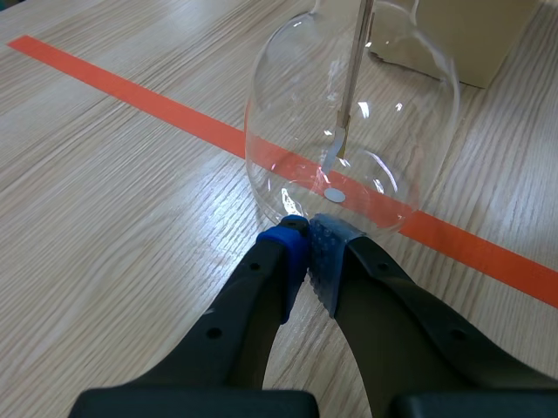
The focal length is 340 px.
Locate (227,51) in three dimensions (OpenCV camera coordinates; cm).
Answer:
(-4.5, -13.5, 27.9)

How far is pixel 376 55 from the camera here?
276 millimetres

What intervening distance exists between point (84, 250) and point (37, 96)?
15.3cm

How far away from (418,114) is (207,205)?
0.514ft

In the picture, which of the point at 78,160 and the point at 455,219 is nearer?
the point at 455,219

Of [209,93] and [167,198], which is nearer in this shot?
[167,198]

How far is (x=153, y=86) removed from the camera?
25.5cm

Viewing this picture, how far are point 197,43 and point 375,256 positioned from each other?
258 millimetres

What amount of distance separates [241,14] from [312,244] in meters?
0.266

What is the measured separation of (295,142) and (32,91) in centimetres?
20.2

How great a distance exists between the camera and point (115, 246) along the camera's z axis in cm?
18.0

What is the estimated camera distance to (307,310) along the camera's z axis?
0.523 feet

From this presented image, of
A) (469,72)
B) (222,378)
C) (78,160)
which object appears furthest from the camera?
(469,72)

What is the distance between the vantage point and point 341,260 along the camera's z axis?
12.0 cm

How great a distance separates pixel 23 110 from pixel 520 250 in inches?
13.04

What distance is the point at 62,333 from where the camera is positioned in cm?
15.5

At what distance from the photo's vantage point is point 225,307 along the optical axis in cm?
8.7

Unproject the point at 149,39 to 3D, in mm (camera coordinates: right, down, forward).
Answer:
(-114, -152, 292)

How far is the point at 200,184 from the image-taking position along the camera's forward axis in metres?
0.202

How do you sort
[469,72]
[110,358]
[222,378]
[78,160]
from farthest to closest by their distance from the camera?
[469,72] → [78,160] → [110,358] → [222,378]

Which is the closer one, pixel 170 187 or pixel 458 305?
pixel 458 305

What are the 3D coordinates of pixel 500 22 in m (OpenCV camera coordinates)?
(0.140, -0.124, 0.217)

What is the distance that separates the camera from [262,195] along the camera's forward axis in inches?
7.85
